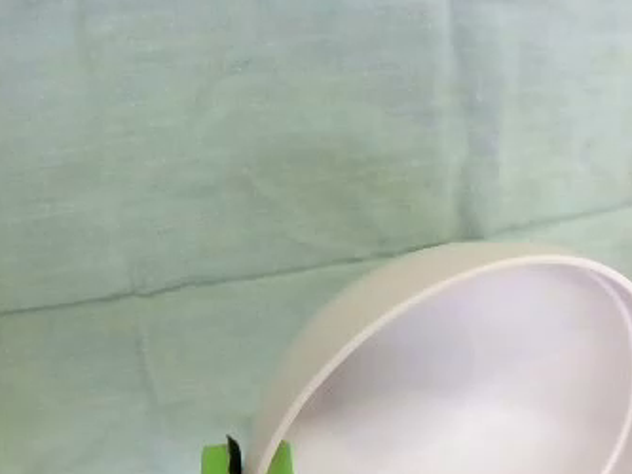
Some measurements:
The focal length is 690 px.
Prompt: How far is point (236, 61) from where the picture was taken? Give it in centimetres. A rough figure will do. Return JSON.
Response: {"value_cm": 20}

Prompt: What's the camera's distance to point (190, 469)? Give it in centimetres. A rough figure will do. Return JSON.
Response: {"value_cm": 24}

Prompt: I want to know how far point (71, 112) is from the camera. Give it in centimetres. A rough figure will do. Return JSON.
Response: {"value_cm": 19}

